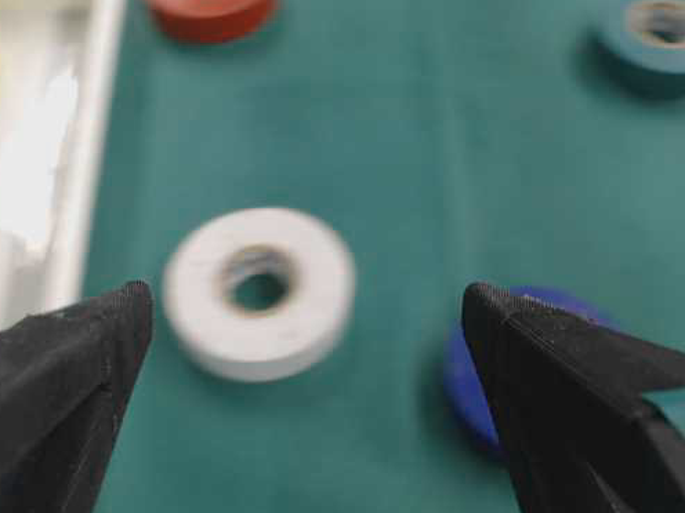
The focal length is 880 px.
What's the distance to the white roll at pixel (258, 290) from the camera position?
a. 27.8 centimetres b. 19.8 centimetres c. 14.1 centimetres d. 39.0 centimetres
d. 39.0 centimetres

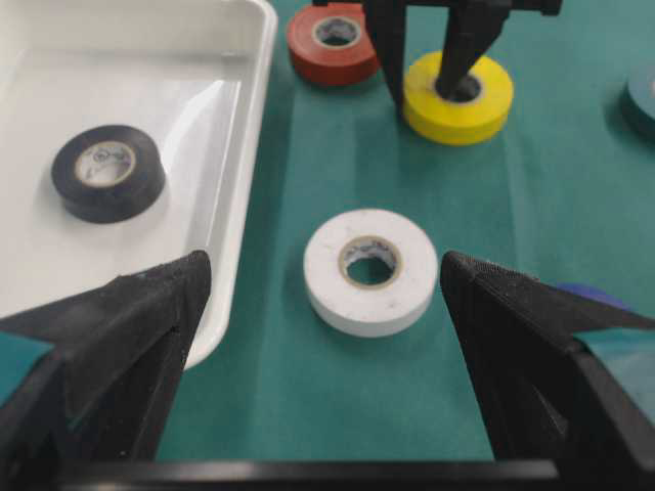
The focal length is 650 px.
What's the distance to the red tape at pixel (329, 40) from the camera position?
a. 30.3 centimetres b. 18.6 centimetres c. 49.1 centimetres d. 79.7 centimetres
c. 49.1 centimetres

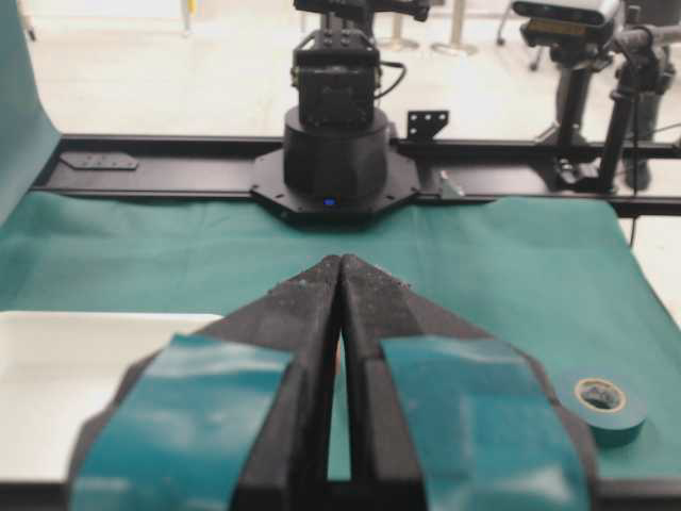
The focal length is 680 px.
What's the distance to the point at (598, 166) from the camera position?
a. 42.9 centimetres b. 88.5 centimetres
b. 88.5 centimetres

